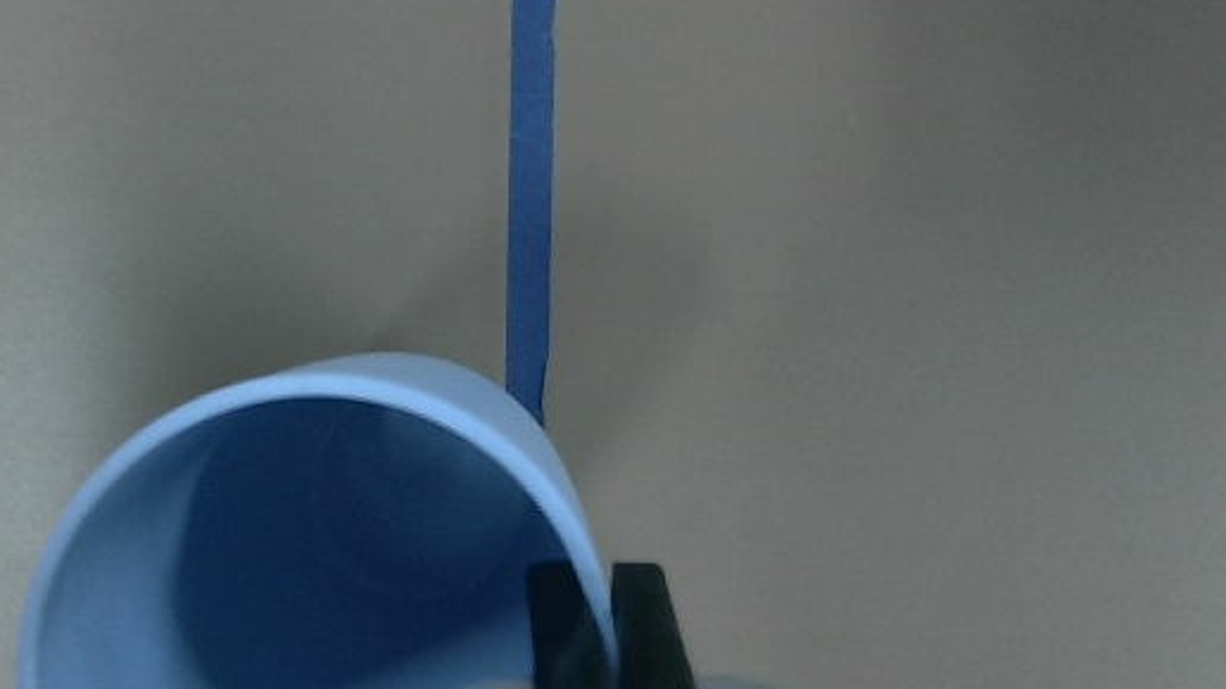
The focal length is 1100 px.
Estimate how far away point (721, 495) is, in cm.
25.2
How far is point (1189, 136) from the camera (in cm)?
25.6
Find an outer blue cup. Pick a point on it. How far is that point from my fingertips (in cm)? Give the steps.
Where the fingertips would meet: pixel (595, 631), depth ≈ 16.0 cm
Outer blue cup: pixel (300, 554), depth ≈ 22.9 cm
Forward = object depth − fingertip depth = 22.9 − 16.0 = 6.9 cm
Right of the fingertips ≈ -5.6 cm
Down from the fingertips ≈ 0.9 cm
Total distance = √(forward² + right² + down²) = √(6.9² + (-5.6)² + 0.9²) = 8.9 cm
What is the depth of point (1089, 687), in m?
0.258
